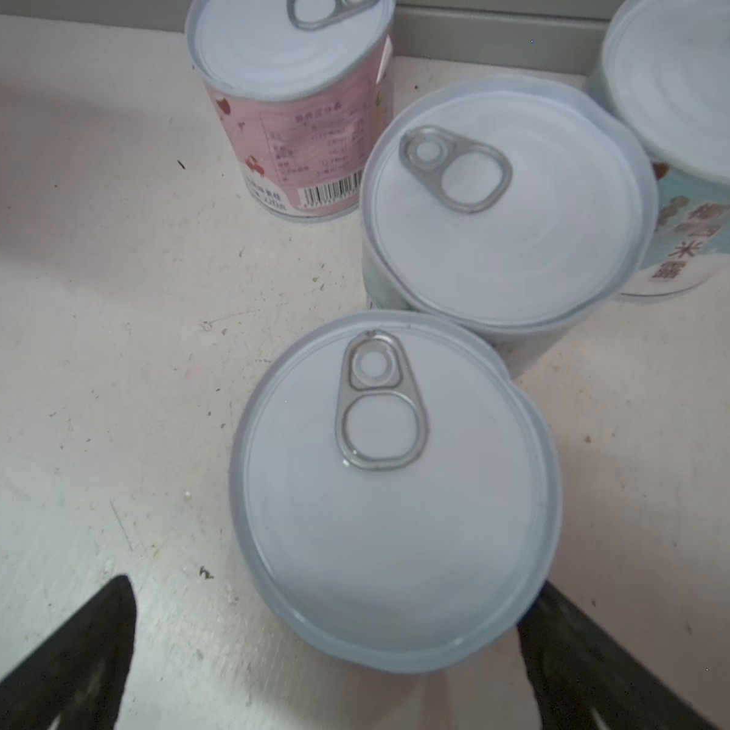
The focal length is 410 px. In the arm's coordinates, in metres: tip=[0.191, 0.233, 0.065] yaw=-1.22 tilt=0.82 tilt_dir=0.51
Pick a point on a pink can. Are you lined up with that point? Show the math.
Pink can: pixel (302, 95)
Spot straight below the gripper: (313, 597)
Gap right in the image ≈ -0.002 m
Gap up in the image ≈ 0.135 m
Image right, in the arm's axes = (cos(yaw), sin(yaw)) = (cos(-1.22), sin(-1.22)) = (0.344, -0.939)
Image up, in the arm's axes = (-sin(yaw), cos(yaw)) = (0.939, 0.344)
Move = gap right × image right + gap up × image up = -0.002 × (0.344, -0.939) + 0.135 × (0.939, 0.344) = (0.126, 0.048) m
New position = tip + move = (0.191, 0.233) + (0.126, 0.048) = (0.317, 0.281) m
Distance to move = √(0.126² + 0.048²) = 0.135 m
Lined up (within 0.02 m)? 0.135 ≥ 0.02, so no
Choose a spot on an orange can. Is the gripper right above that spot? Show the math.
Orange can: pixel (390, 493)
Spot straight below the gripper: (313, 597)
Gap right in the image ≈ 0.019 m
Gap up in the image ≈ 0.021 m
Image right, in the arm's axes = (cos(yaw), sin(yaw)) = (cos(-1.22), sin(-1.22)) = (0.344, -0.939)
Image up, in the arm's axes = (-sin(yaw), cos(yaw)) = (0.939, 0.344)
Move = gap right × image right + gap up × image up = 0.019 × (0.344, -0.939) + 0.021 × (0.939, 0.344) = (0.026, -0.011) m
New position = tip + move = (0.191, 0.233) + (0.026, -0.011) = (0.217, 0.222) m
Distance to move = √(0.026² + (-0.011)²) = 0.028 m
Lined up (within 0.02 m)? 0.028 ≥ 0.02, so no
